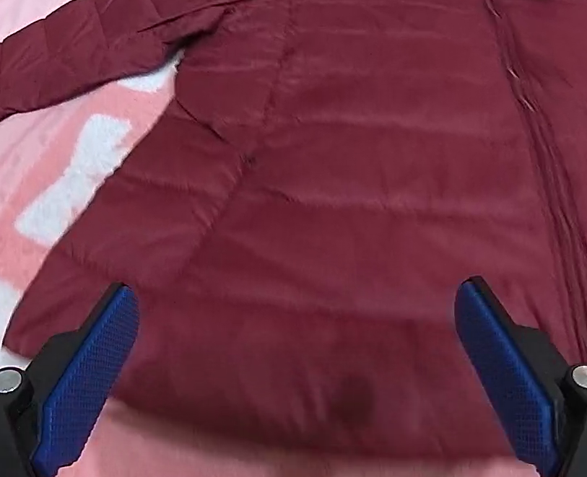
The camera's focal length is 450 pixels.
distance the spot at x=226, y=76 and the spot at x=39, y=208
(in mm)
161 mm

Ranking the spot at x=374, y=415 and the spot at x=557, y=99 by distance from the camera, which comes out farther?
the spot at x=557, y=99

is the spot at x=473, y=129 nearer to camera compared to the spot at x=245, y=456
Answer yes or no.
no

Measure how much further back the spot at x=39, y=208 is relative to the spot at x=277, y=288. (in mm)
70 mm

